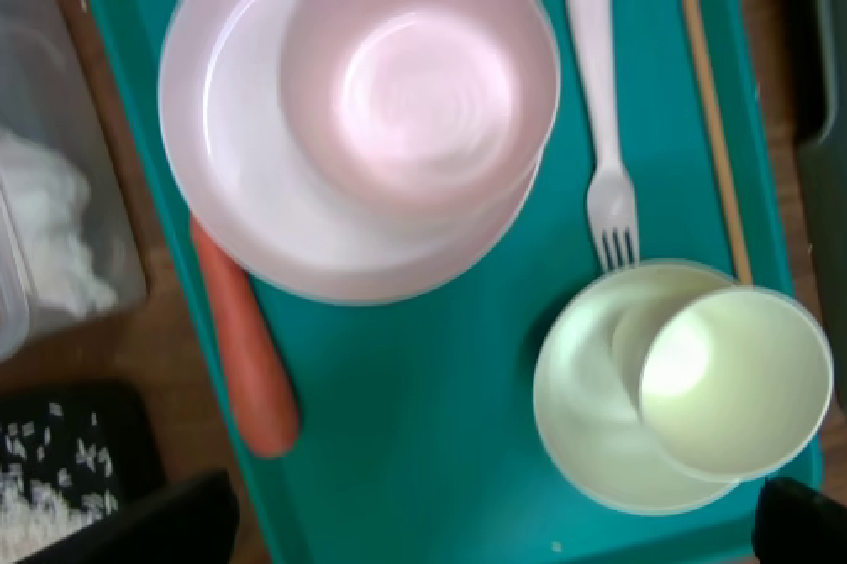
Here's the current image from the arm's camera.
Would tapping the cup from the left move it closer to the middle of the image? no
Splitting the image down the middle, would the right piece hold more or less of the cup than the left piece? more
